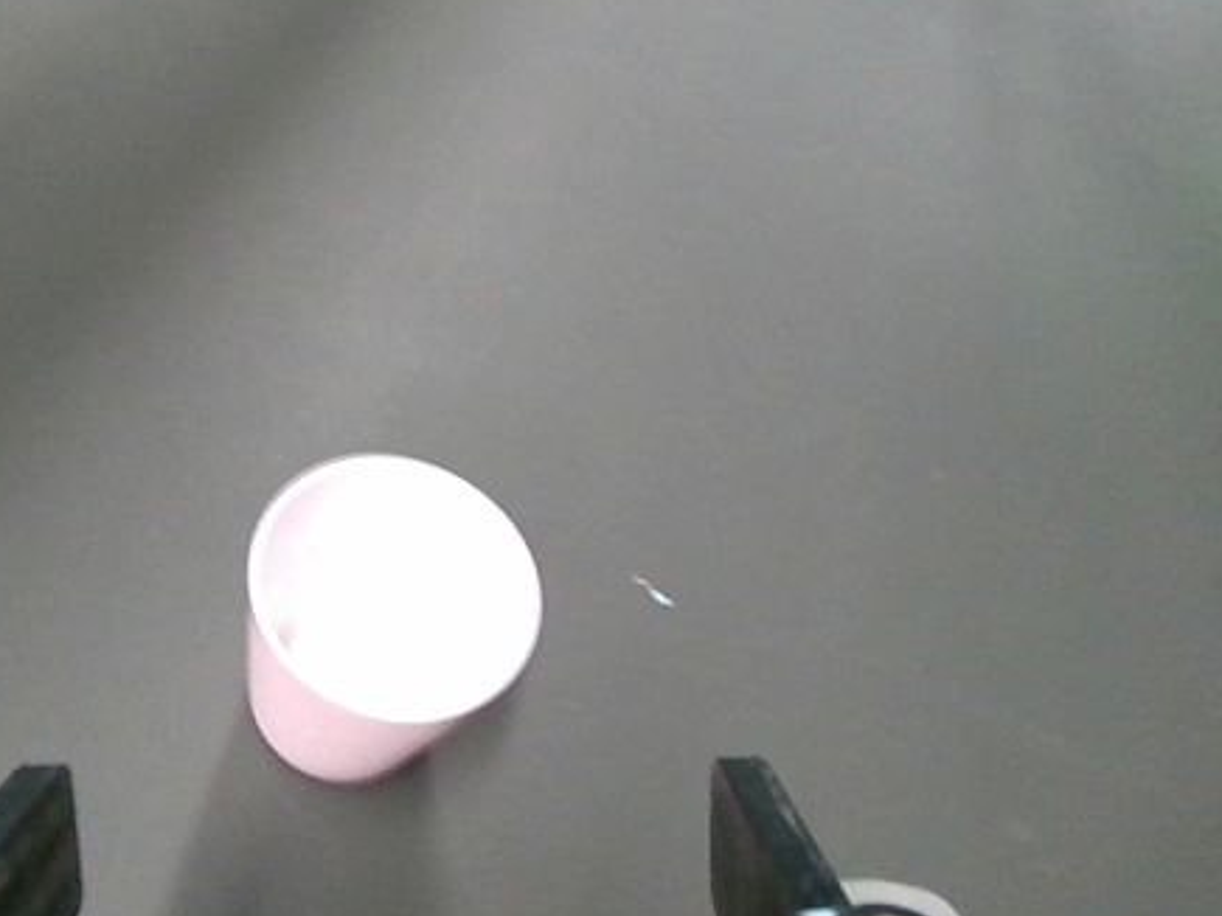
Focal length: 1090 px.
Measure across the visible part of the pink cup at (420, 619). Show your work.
Actual size ≈ 7.5 cm
Edges: (248, 619), (537, 619)
Size in the image = 537 - 248 = 289 px
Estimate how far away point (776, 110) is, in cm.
62.3
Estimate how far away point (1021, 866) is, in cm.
38.0
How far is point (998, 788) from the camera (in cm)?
39.6
